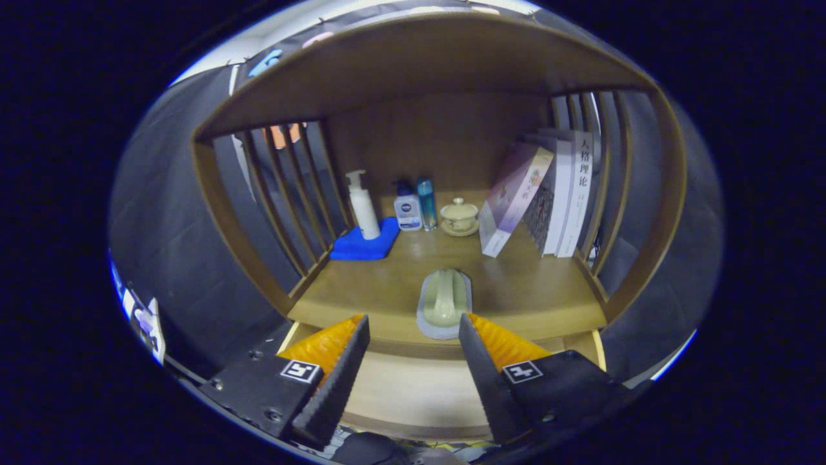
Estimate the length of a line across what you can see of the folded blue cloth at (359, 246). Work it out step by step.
Actual span ~ 17.1 cm
Edges: (329, 256), (398, 234)
Span in pixels = sqrt((398 - 329)**2 + (256 - 234)**2) = 72 px
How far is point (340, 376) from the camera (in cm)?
6.8
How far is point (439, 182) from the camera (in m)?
0.465
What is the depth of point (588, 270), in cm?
26.5
